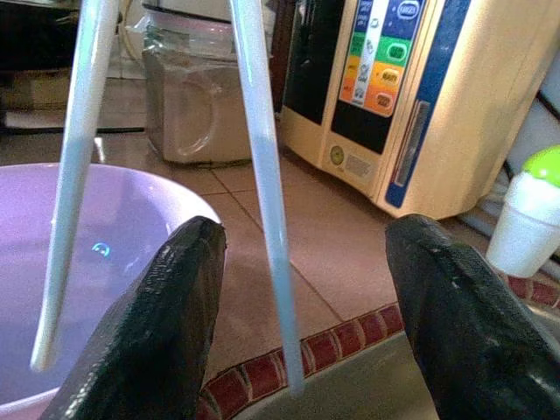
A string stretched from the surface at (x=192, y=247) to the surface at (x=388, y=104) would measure 25.1 centimetres.
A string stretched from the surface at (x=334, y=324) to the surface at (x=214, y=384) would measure 8.1 centimetres.
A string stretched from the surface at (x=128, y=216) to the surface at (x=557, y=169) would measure 28.8 centimetres.
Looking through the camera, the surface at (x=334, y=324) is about 21.3 centimetres away.
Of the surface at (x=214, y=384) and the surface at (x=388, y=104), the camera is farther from the surface at (x=388, y=104).
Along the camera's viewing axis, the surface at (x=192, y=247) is 7.9 centimetres out.
